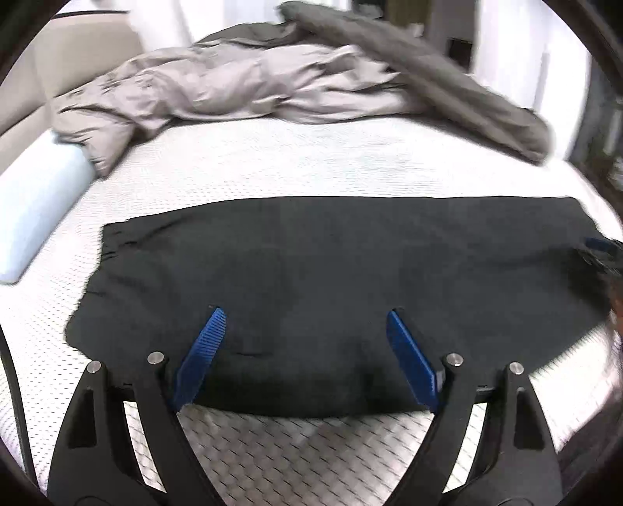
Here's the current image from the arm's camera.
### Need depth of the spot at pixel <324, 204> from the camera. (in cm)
27.1cm

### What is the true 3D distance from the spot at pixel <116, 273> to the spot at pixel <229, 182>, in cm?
22.4cm

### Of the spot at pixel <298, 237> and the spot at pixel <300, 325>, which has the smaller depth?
the spot at pixel <300, 325>

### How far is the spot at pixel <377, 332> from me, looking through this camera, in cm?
17.5cm

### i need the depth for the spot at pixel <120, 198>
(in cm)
33.2cm

